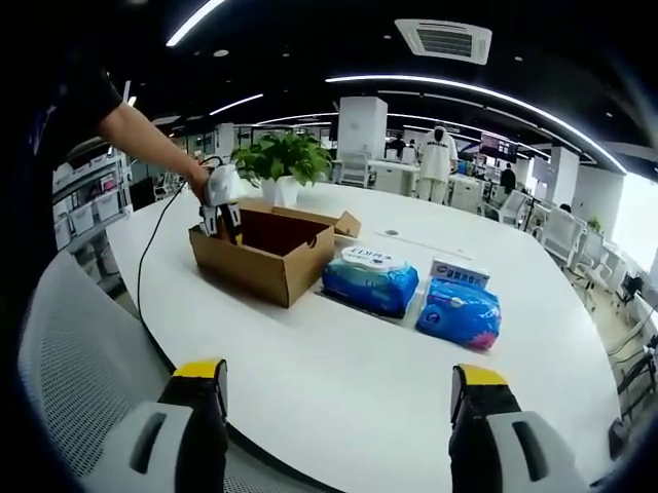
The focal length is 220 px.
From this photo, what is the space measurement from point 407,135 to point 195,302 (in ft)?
21.522

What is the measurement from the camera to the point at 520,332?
28.2cm

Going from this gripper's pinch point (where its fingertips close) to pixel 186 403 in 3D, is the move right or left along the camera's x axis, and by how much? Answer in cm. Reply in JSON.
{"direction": "left", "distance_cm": 7.2}

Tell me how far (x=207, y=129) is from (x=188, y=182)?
6910mm

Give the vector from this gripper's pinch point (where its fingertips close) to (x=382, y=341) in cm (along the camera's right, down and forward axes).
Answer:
(4.8, 5.2, 15.9)

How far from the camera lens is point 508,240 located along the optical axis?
26.67 inches

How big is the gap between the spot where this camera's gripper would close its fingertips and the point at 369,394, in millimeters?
131

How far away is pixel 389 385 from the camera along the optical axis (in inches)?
8.89

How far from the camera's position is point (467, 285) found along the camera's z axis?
0.307 metres

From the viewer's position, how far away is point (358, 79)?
131.84 inches

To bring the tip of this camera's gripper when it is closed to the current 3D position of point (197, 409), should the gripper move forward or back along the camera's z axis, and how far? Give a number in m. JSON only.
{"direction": "back", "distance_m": 0.072}

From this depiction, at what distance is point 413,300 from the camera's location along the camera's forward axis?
0.368 meters

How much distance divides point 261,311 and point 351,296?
147mm

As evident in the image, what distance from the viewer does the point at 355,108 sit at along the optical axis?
4612 millimetres

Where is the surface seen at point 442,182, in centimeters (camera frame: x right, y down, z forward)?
(132.6, -107.1, 245.1)

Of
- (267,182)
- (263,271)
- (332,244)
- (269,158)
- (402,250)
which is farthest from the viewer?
(267,182)

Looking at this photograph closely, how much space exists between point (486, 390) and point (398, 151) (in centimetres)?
597.1

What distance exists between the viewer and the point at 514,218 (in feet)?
7.254

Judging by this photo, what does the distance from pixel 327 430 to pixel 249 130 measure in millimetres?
6762

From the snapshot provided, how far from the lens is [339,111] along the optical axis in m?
4.743

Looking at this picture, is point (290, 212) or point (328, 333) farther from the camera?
point (290, 212)

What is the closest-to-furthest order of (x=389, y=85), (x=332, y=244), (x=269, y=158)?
(x=332, y=244), (x=269, y=158), (x=389, y=85)

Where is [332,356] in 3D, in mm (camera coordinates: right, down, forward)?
(-10, 119, 263)

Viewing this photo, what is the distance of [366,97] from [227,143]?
13.705ft

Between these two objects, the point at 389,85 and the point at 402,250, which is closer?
the point at 402,250

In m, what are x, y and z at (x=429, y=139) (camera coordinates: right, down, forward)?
(1.125, -1.594, 2.250)

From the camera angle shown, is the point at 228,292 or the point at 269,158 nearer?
the point at 228,292
